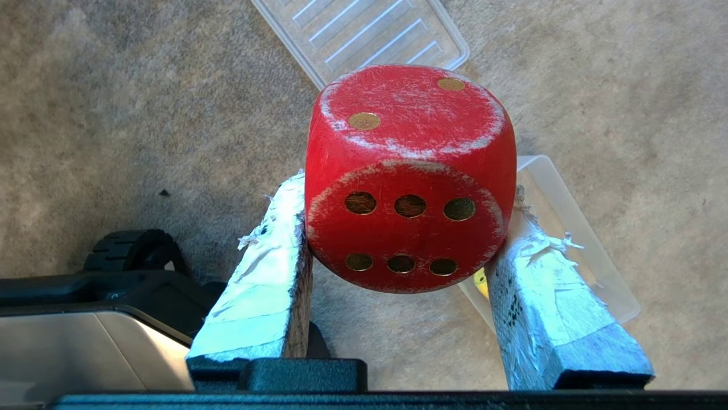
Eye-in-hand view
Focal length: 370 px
Looking at pixel (122,278) and pixel (699,275), the one further back is pixel (699,275).
Measured point to point, pixel (303,46) and pixel (451,61) are 18.8 cm apart.
The distance between the camera and pixel (303,46) comes out to 46.9 cm.
In camera coordinates, pixel (451,61) has a depth of 46.1 cm.
In camera coordinates, pixel (621,129) has a depth of 49.1 cm.
The Euclidean distance from pixel (122,278) to pixel (621,129) measures 62.1 cm.
Measured from the camera, pixel (591,95) is 47.9 cm away.
